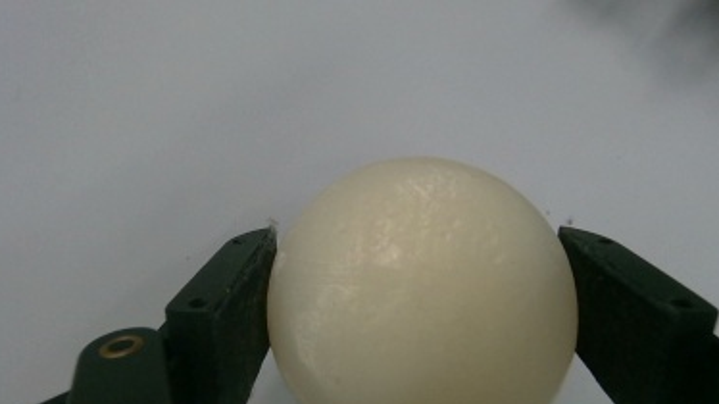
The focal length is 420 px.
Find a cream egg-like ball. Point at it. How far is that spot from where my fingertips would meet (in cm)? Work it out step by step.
Where the fingertips would meet: pixel (406, 258), depth ≈ 11.4 cm
Cream egg-like ball: pixel (423, 303), depth ≈ 7.5 cm
Forward = object depth − fingertip depth = 7.5 − 11.4 = -3.9 cm
Right of the fingertips ≈ 0.0 cm
Down from the fingertips ≈ 0.5 cm
Total distance = √(forward² + right² + down²) = √((-3.9)² + 0.0² + 0.5²) = 3.9 cm
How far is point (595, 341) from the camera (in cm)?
8.5
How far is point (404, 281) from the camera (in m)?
0.076
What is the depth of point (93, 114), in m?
0.171
